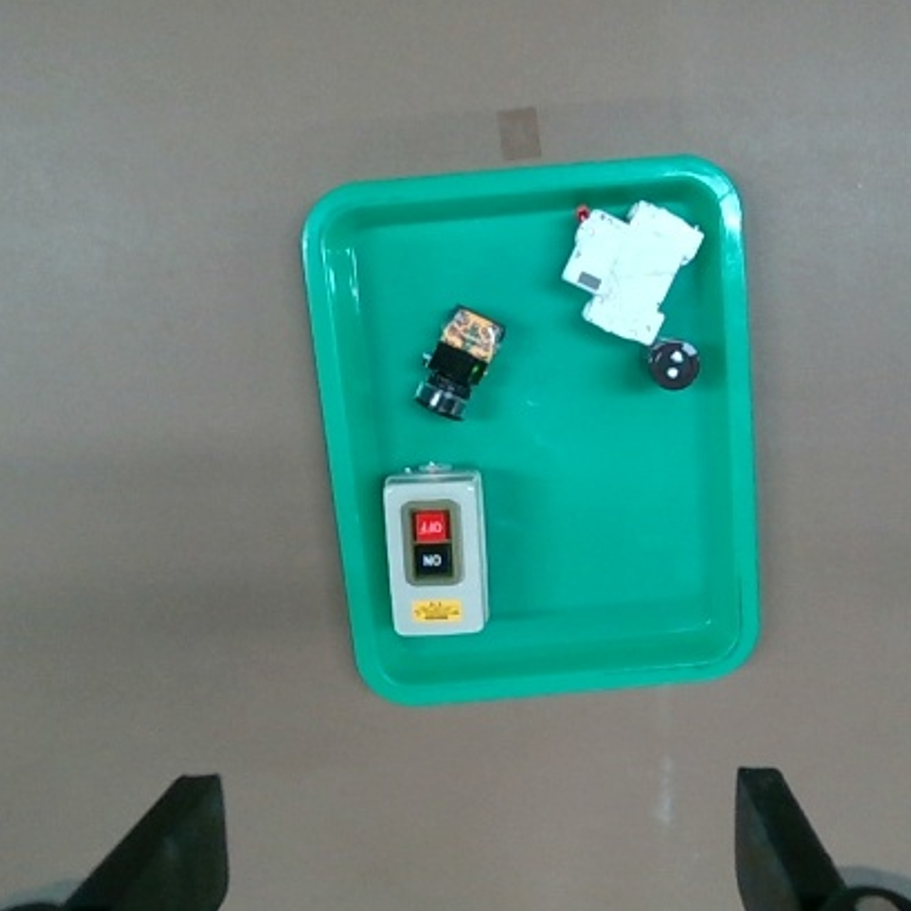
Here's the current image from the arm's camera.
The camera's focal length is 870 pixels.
Q: Give me the range from the camera to the switch box at (430, 502).
[A] 14.9 cm [B] 27.7 cm [C] 51.4 cm
A: C
Q: Give me the range from the camera to the tape at (520, 134).
[A] 52.6 cm [B] 128.3 cm [C] 82.1 cm [D] 33.7 cm
A: A
Q: Give me the range from the camera to the green tray at (618, 480).
[A] 12.2 cm [B] 26.4 cm [C] 56.7 cm [D] 5.7 cm
A: C
Q: In image space from the wrist cam, does the gripper go up or down toward the green tray at (618, 480)?
[A] down [B] up
A: B
Q: Are you pointing at the switch box at (430, 502) closely enough that the miss is under 3 cm?
[A] No [B] Yes
A: A
Q: Right or left: which way to slide the gripper toward the green tray at (618, 480)?
[A] left [B] right
A: B
